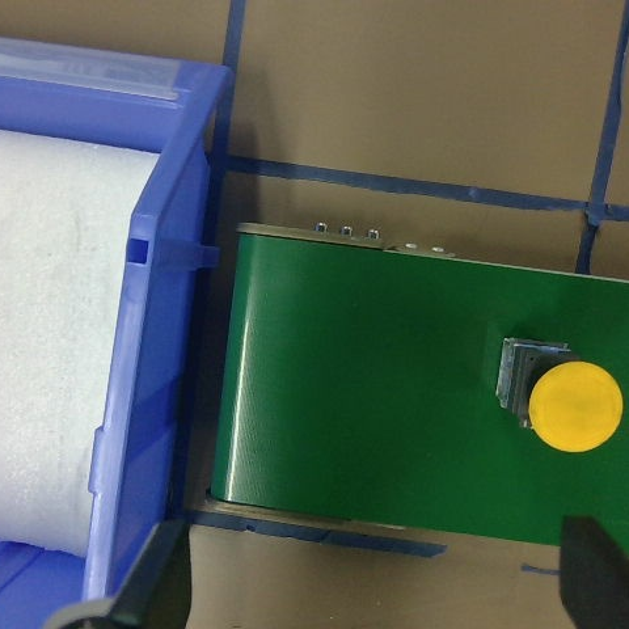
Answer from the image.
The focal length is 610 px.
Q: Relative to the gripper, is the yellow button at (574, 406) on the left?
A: no
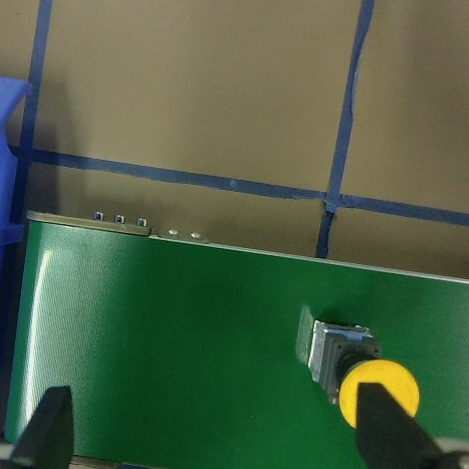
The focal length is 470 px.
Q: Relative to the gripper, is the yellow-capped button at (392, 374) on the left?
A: no
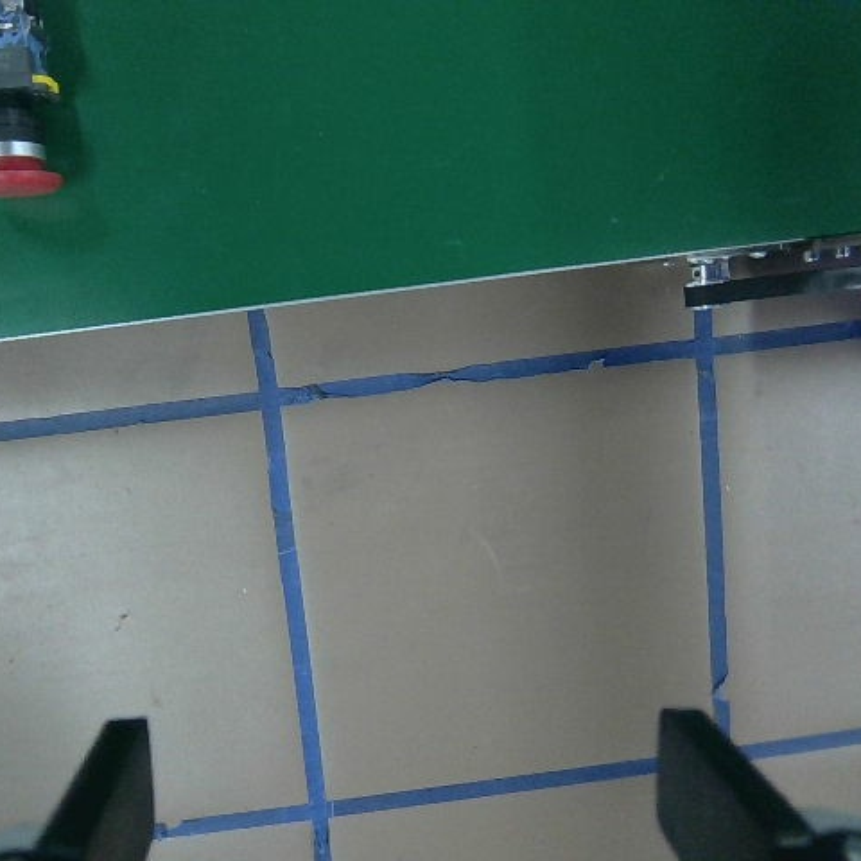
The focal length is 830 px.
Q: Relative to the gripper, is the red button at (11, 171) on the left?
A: yes
